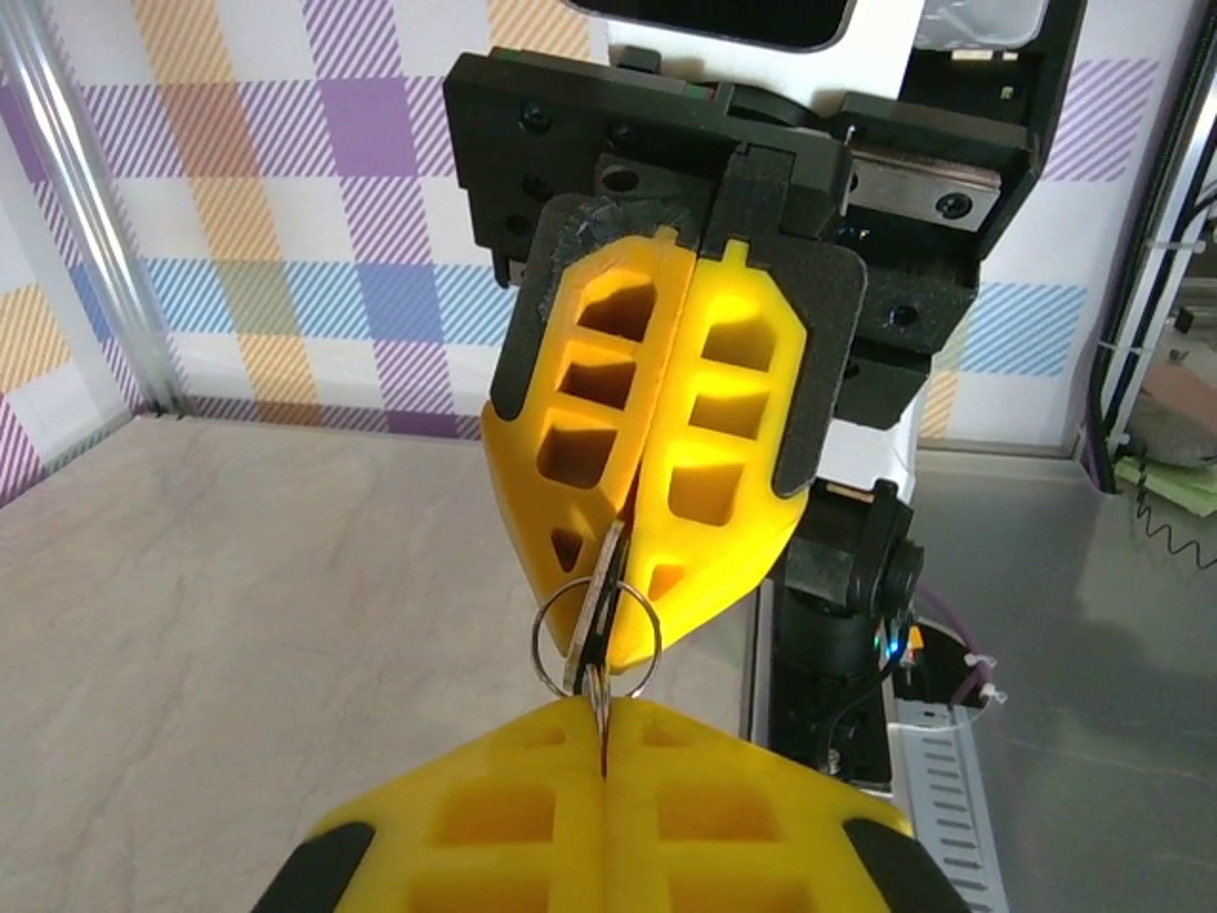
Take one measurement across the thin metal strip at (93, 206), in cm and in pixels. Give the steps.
True size ~ 5.0 cm
Edge pixels: (66, 218), (112, 199)
Size in pixels = sqrt((112 - 66)**2 + (218 - 199)**2) = 50 px
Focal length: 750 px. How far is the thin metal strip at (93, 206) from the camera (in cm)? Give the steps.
Distance from the camera = focal length * true size / size in pixels = 750 * 5.0 / 50 = 75.0 cm
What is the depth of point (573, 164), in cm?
13.1
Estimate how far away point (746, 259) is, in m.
0.111
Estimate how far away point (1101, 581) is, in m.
0.560
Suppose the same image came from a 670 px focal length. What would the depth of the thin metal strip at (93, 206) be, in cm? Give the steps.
Distance from the camera = focal length * true size / size in pixels = 670 * 5.0 / 50 = 67.0 cm
